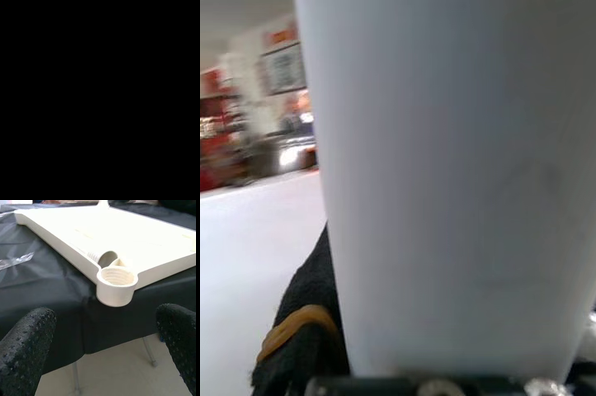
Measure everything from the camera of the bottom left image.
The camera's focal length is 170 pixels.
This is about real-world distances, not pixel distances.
The Euclidean distance from pixel (137, 305) to pixel (94, 288) measures 79 mm.
The distance from the camera to pixel (91, 265) is 275 mm.
Looking through the camera, pixel (103, 323) is about 281 mm away.
Seen from the camera, pixel (33, 351) lies at a depth of 67 mm.
The scene depth at pixel (44, 310) is 88 mm.
Pixel (94, 336) is at a depth of 288 mm.
Pixel (103, 323) and pixel (44, 310) sit about 199 mm from each other.
